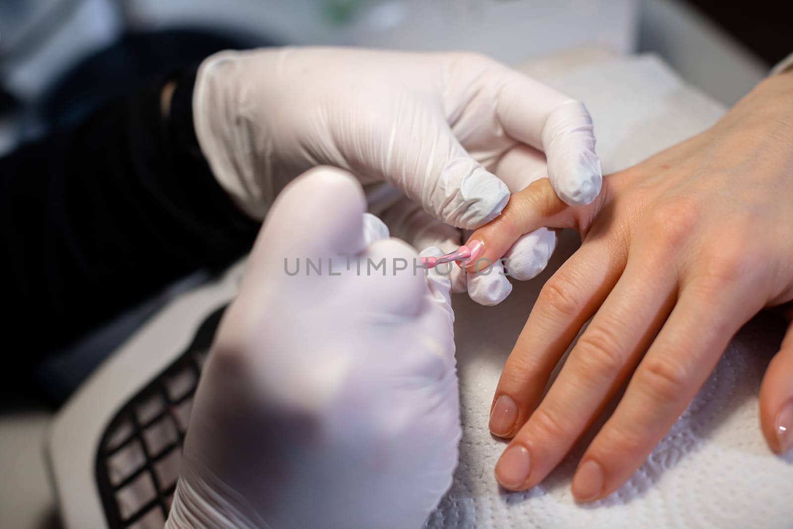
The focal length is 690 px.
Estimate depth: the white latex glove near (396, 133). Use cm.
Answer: 22.4
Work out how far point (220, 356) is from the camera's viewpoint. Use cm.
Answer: 16.0
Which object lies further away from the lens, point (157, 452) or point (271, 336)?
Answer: point (157, 452)
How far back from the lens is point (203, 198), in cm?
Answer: 29.5
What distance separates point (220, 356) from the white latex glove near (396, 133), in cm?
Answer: 10.0
